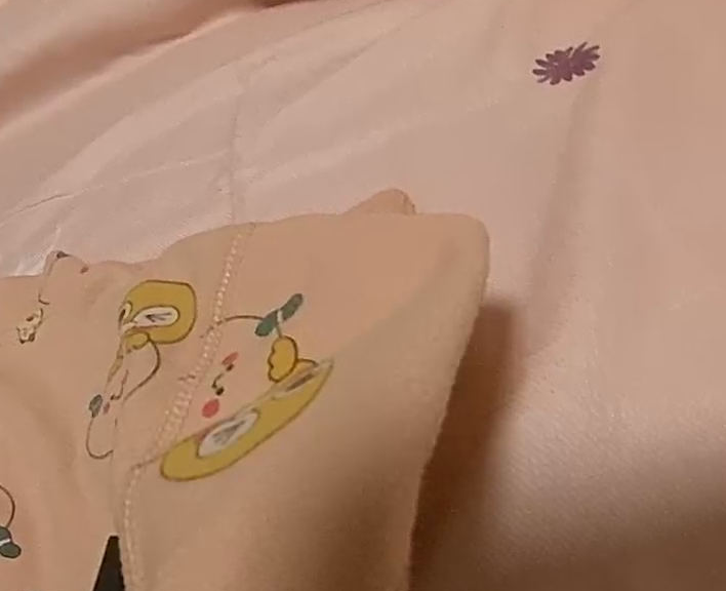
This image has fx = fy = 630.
- Euclidean distance the surface at (621, 282) to the surface at (52, 203): 25.7 cm
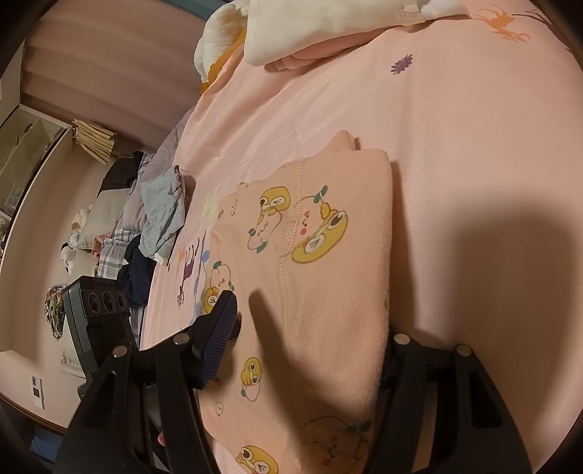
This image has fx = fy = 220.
- Euclidean distance the surface at (288, 310) to the surface at (211, 206): 30.3 cm
